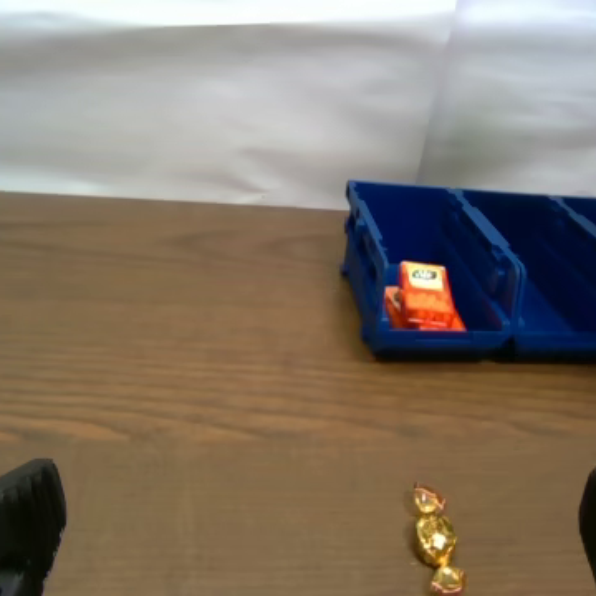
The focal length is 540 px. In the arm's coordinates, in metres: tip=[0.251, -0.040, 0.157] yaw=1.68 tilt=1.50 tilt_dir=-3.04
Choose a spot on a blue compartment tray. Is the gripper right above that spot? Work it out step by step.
Blue compartment tray: at (588, 338)
Where the gripper would land: below the picture
Error right in the picture ≈ 0.203 m
Error up in the picture ≈ 0.271 m
Picture right, in the arm's axes = (cos(yaw), sin(yaw)) = (cos(1.68), sin(1.68)) = (-0.109, 0.994)
Picture up, in the arm's axes = (-sin(yaw), cos(yaw)) = (-0.994, -0.109)
Move = error right · picture right + error up · picture up = 0.203 · (-0.109, 0.994) + 0.271 · (-0.994, -0.109) = (-0.292, 0.172) m
New position = tip + move = (0.251, -0.040) + (-0.292, 0.172) = (-0.041, 0.132) m
Distance to move = √((-0.292)² + 0.172²) = 0.339 m
Lined up (within 0.02 m)? 0.339 ≥ 0.02, so no
